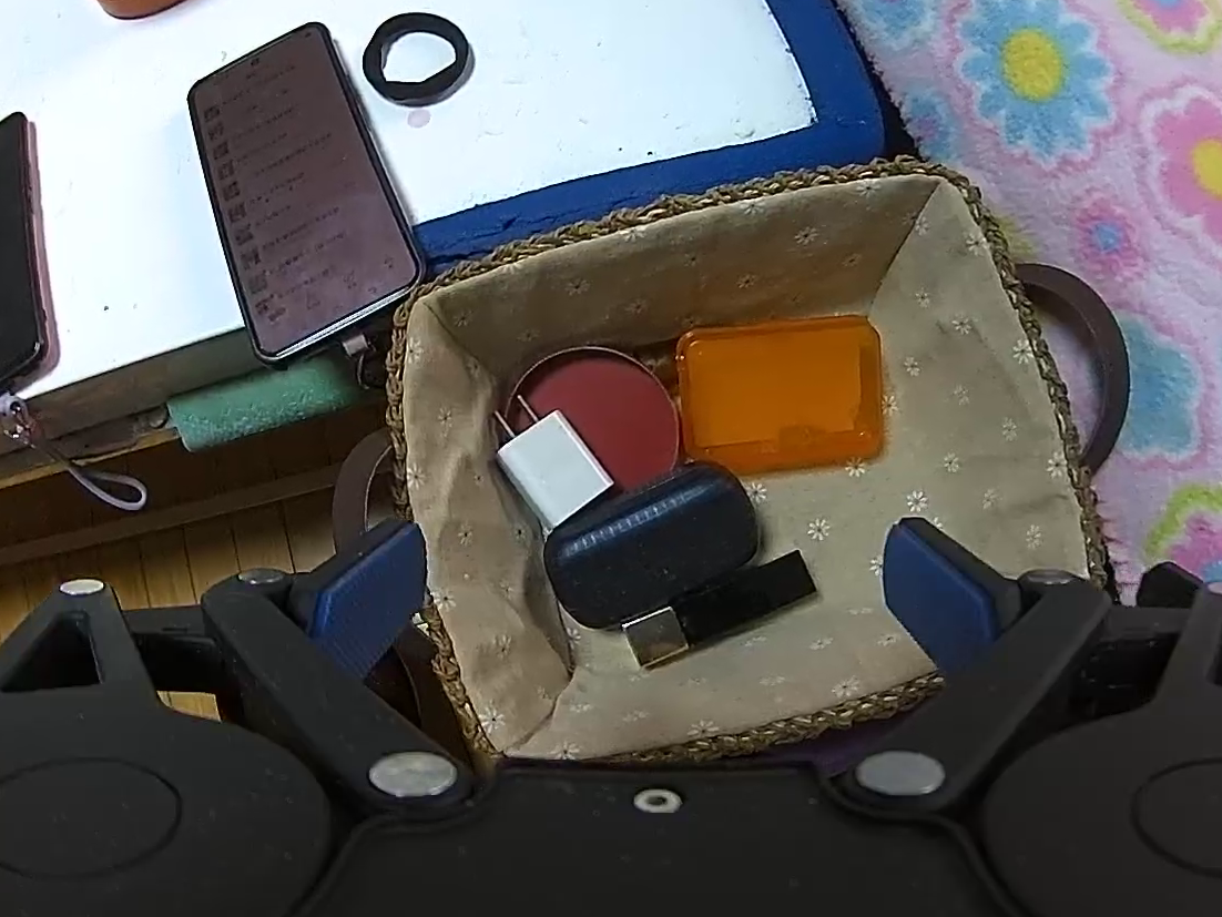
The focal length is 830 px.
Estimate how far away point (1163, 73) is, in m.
0.264
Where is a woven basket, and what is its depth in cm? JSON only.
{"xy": [1005, 327], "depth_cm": 29.7}
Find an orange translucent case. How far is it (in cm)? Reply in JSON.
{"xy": [782, 394], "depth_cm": 35.7}
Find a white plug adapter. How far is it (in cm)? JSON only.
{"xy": [552, 461], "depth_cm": 33.3}
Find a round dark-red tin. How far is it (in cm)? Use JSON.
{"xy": [619, 405], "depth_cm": 34.9}
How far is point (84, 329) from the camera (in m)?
0.315
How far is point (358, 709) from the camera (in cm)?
6.8
